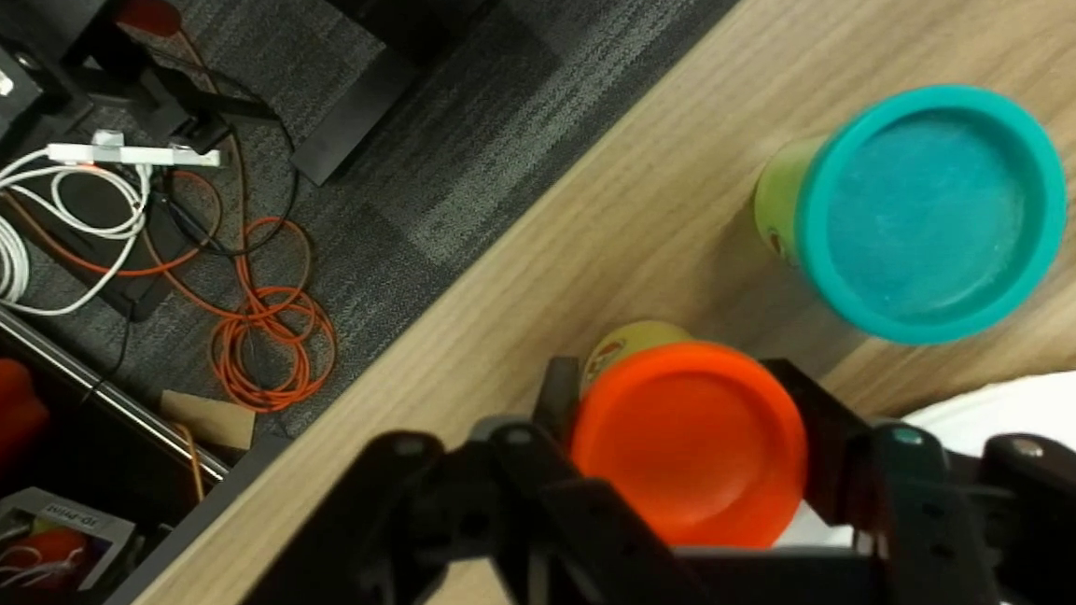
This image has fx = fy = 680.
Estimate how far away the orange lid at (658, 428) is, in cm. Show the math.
Actual span ≈ 5.2 cm
Opposite edges: (580, 395), (803, 489)
Apparent span = √((803 - 580)² + (489 - 395)²) = 242 px
Depth = focal length × actual span / apparent span = 680 × 5.2 / 242 = 14.6 cm
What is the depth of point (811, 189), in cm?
13.3
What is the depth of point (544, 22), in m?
1.186
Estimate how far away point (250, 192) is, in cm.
124.8
